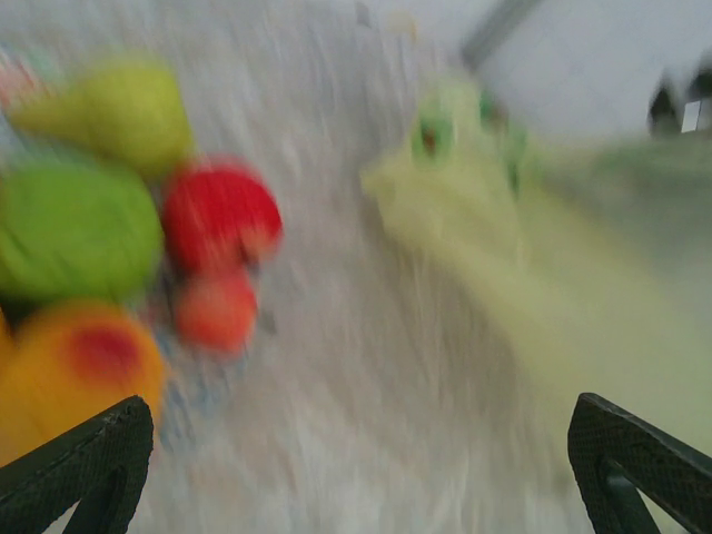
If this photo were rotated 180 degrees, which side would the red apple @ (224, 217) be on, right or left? Right
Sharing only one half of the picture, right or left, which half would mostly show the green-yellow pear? Left
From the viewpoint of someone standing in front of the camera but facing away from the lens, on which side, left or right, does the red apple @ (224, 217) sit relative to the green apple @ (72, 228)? Right
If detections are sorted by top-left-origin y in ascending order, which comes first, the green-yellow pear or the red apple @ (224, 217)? The green-yellow pear
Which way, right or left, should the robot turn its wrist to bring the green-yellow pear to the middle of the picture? Left
